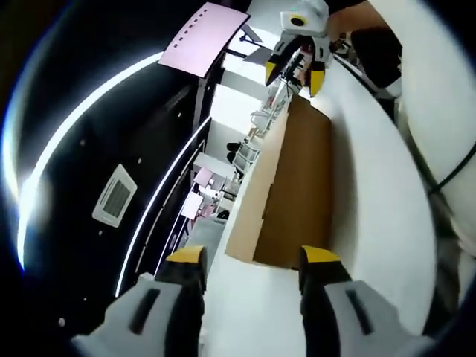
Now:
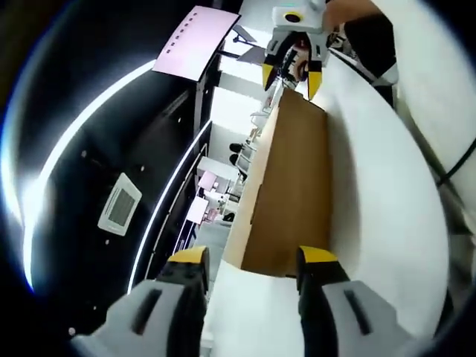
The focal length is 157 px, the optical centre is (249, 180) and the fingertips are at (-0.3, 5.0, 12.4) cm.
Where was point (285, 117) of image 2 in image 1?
[294, 122]
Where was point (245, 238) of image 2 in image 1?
[255, 230]
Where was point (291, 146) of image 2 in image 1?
[298, 150]
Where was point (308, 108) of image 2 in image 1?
[314, 116]
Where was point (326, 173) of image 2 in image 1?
[328, 177]
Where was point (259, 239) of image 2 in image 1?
[268, 230]
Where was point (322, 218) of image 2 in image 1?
[323, 218]
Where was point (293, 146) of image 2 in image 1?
[300, 150]
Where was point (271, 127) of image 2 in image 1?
[281, 131]
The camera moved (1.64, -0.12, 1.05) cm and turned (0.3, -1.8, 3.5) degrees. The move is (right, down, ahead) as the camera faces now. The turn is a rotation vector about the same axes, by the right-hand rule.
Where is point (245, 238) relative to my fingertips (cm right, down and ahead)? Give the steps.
Match in image 1: (255, 230)
Lens distortion: small
Without the rotation = (255, 230) rotated by (-0.3, 1.8, -3.5) degrees = (263, 230)
Parallax in x = 263 - 245 = 18 px
Pixels from centre = 263 - 249 = 14 px
Depth = (focal length * move right - pixels from centre * move ahead) / parallax = (157 * 1.64 - 14 * 1.05) / 18 = (257.48 - 14.7) / 18 = 242.78 / 18 = 13.5 cm
Right of the camera ≈ -0.3 cm
Down from the camera ≈ 5.2 cm
Offset = (right, down, depth) - fingertips = (-0.3, 5.2, 13.5) - (-0.3, 5.0, 12.4) = (0.0, 0.2, 1.1) cm
Would the fingertips close on that exact spot? maybe
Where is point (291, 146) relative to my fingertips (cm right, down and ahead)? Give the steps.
Match in image 1: (298, 150)
Lens distortion: too large to triangulate
Depth by eye ≈ 18.6 cm
Right of the camera ≈ 5.2 cm
Down from the camera ≈ -4.2 cm
Offset = (right, down, depth) - fingertips = (5.2, -4.2, 18.6) - (-0.3, 5.0, 12.4) = (5.5, -9.2, 6.2) cm
Would the fingertips close on that exact spot? no
